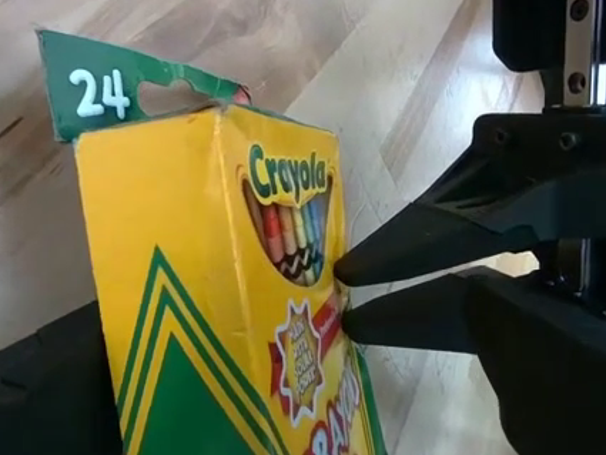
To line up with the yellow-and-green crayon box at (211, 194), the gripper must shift left.
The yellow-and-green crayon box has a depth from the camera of 6.6 cm.
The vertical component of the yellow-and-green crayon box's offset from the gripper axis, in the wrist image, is 3.5 cm up.
